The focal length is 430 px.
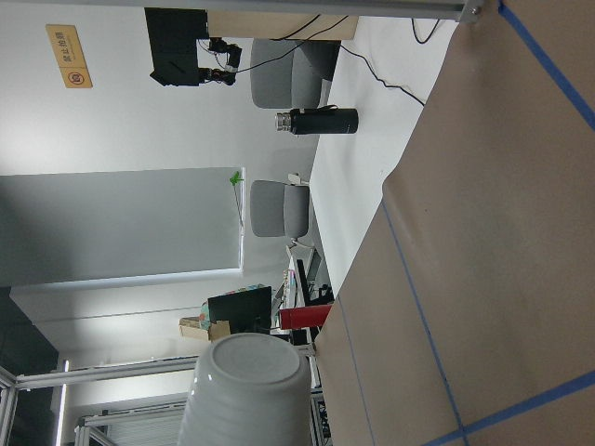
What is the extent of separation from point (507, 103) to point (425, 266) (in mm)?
279

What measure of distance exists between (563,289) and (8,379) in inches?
56.34

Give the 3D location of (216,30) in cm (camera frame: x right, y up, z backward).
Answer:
(-21.5, 49.9, -111.9)

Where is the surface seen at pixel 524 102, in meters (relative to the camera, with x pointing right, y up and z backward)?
(0.226, 0.119, -0.429)

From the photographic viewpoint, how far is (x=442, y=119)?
1.892ft

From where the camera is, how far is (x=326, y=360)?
1279 millimetres

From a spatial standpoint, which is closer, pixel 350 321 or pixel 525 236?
pixel 525 236

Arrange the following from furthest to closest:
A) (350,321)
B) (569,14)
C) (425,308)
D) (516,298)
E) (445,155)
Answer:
(350,321)
(425,308)
(445,155)
(516,298)
(569,14)

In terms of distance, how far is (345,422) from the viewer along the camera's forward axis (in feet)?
3.727

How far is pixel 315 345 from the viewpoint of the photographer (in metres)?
1.417

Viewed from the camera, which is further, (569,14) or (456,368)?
(456,368)

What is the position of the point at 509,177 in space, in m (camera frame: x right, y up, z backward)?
(0.225, 0.047, -0.457)

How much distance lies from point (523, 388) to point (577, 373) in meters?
0.083

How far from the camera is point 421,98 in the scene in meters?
0.842

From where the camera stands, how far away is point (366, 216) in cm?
118.1

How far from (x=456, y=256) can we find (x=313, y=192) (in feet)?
3.975

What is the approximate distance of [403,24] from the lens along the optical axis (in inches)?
35.31

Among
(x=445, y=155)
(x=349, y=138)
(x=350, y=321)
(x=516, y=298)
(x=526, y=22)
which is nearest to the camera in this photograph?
(x=526, y=22)

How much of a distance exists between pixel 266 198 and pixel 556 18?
2.766 metres

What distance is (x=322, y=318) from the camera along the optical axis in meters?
1.330

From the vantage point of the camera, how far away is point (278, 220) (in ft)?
10.532

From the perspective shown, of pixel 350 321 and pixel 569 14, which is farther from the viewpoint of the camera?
pixel 350 321

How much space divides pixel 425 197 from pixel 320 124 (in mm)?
606
